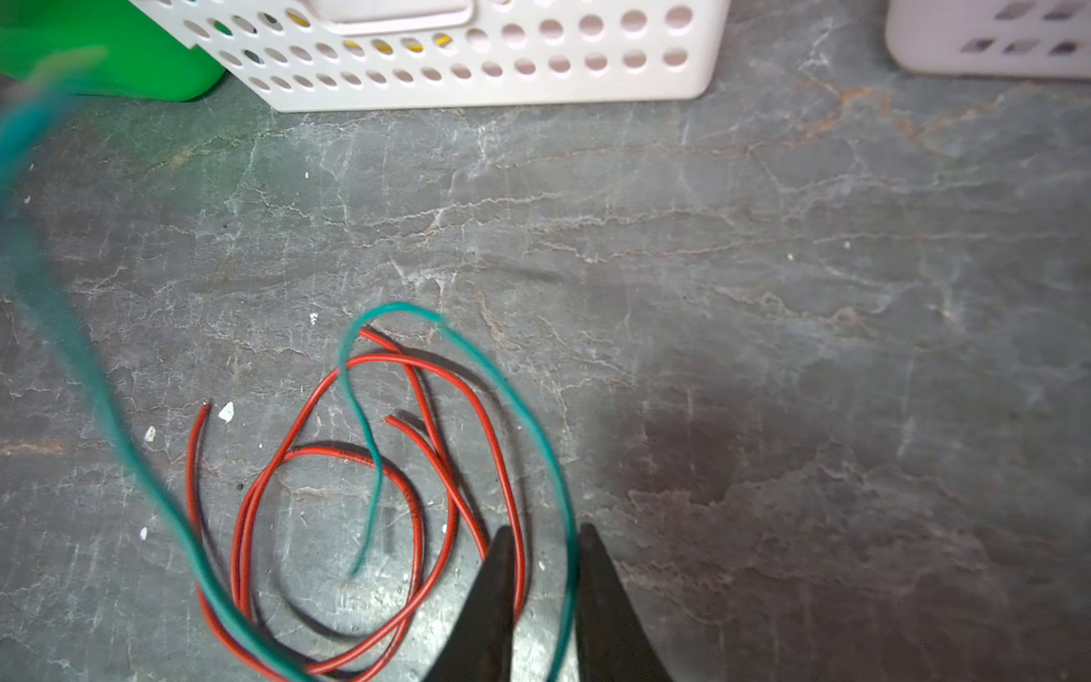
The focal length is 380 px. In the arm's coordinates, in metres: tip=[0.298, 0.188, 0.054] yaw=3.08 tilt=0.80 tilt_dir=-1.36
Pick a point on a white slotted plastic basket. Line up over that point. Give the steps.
White slotted plastic basket: pixel (467, 53)
Spot straight below the gripper: (573, 526)
Error right in the image: about -0.033 m
Error up in the image: about 0.168 m
Image right, in the arm's axes = (cos(yaw), sin(yaw)) = (cos(3.08), sin(3.08)) = (-0.998, 0.062)
Image up, in the arm's axes = (-sin(yaw), cos(yaw)) = (-0.062, -0.998)
Move = error right * image right + error up * image up = -0.033 * (-0.998, 0.062) + 0.168 * (-0.062, -0.998) = (0.023, -0.170) m
New position = tip + move = (0.298, 0.188) + (0.023, -0.170) = (0.321, 0.018) m
Distance to move = sqrt(0.023^2 + (-0.170)^2) = 0.172 m
Lined up before moving (within 0.02 m)? 0.172 >= 0.02, so no
